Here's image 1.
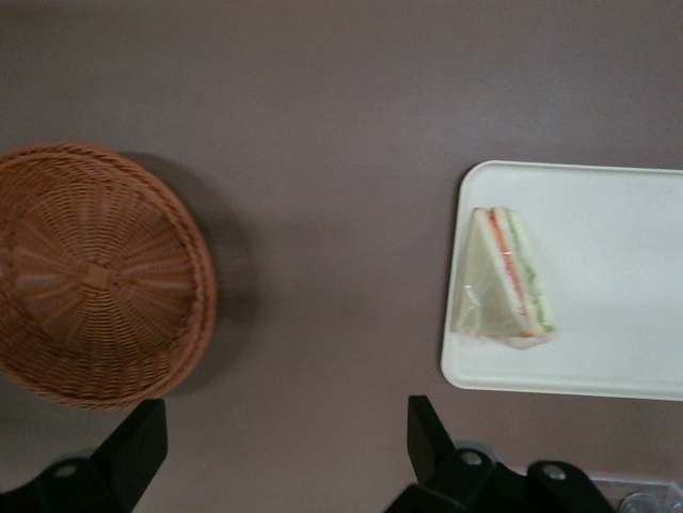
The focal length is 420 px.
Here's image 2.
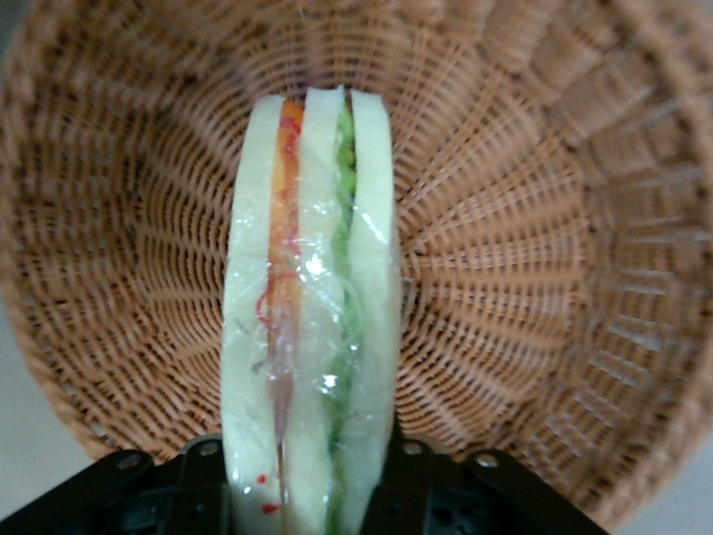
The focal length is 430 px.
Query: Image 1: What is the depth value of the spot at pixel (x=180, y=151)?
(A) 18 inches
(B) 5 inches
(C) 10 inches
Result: A
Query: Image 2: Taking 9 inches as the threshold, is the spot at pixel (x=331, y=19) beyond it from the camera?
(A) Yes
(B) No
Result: B
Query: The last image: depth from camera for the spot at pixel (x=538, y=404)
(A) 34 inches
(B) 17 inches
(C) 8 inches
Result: C
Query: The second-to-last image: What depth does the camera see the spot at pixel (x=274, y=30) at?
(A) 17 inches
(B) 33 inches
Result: A
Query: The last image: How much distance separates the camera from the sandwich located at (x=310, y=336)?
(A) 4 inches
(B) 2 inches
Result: A
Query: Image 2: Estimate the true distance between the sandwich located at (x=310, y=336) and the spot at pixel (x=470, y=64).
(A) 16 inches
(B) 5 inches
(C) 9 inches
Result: B
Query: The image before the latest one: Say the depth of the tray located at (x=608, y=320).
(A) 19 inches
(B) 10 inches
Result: A
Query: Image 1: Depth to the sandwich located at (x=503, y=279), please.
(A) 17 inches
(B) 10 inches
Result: A
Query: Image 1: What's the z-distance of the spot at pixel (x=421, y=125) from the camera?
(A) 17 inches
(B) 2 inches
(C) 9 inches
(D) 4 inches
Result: A
